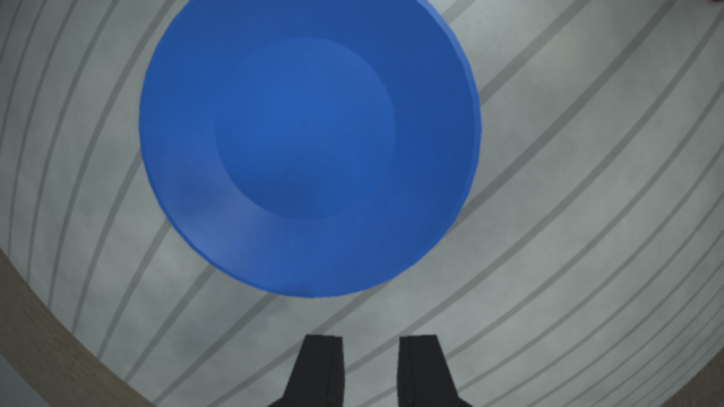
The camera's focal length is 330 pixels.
in gripper-cam coordinates, is the plate located at x=310, y=138 an up move or a down move?
Up.
To aim the TCP right at the surface at x=557, y=226, is that up or down in the image?
Up.
How much must you move, and which ways, to put your fingers on the surface at x=135, y=154?
Left: 14.0 cm, up: 5.4 cm, forward: 8.4 cm.
